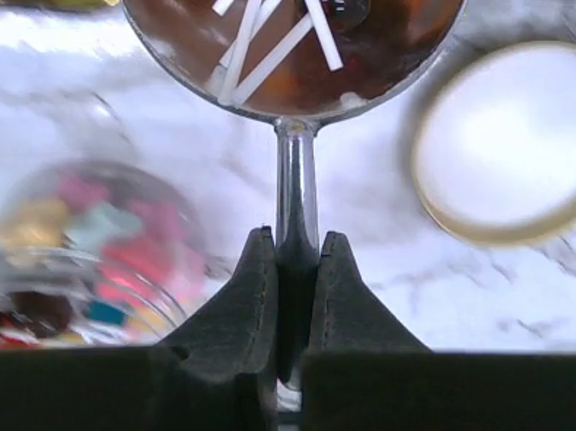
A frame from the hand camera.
How much further from the lens than pixel 312,34 is pixel 381,194?
12.6 cm.

depth from camera for pixel 231,307
9.6 cm.

Measured from the camera, is pixel 528,322 farther than pixel 50,305?
Yes.

Is pixel 118,92 set back farther from the camera than pixel 226,232?
No.

